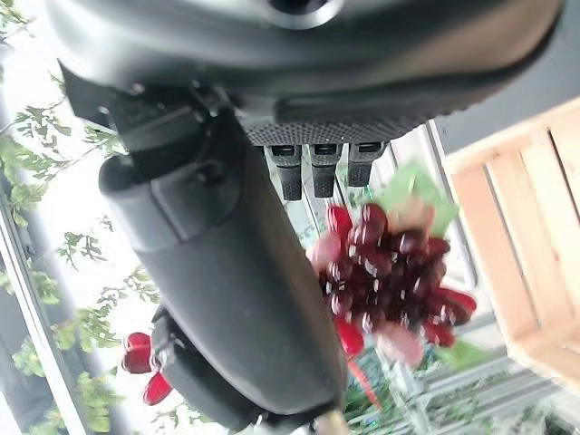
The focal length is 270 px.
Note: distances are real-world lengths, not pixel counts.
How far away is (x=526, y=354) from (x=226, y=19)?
59.9cm

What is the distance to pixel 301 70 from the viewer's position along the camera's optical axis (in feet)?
0.151

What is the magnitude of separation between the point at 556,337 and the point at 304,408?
56.2 centimetres

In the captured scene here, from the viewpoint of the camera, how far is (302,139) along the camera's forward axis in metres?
0.081

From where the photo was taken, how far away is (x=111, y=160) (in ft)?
0.177

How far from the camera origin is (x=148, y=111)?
0.168ft

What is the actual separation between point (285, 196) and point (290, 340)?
111mm

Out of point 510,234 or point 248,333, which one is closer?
point 248,333

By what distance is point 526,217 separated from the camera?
0.448 metres

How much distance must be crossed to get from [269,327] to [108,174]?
0.153ft

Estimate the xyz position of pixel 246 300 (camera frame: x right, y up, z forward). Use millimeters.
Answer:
(-9, -17, 60)

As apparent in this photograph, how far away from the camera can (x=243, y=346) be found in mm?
64

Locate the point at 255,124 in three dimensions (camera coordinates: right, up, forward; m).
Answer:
(-0.008, 0.024, 0.066)

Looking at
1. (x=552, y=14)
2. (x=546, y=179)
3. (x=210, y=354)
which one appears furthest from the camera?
(x=546, y=179)

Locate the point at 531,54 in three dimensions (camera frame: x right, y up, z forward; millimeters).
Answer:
(43, 30, 48)

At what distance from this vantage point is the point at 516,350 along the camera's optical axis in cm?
44.5

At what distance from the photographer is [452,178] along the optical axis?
1.501ft

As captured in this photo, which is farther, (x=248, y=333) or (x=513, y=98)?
(x=513, y=98)

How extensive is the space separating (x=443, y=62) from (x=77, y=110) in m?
0.067

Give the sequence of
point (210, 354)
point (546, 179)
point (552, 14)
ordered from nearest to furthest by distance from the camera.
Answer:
point (552, 14)
point (210, 354)
point (546, 179)

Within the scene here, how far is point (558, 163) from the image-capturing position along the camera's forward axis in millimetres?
407

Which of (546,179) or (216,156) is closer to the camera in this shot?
(216,156)
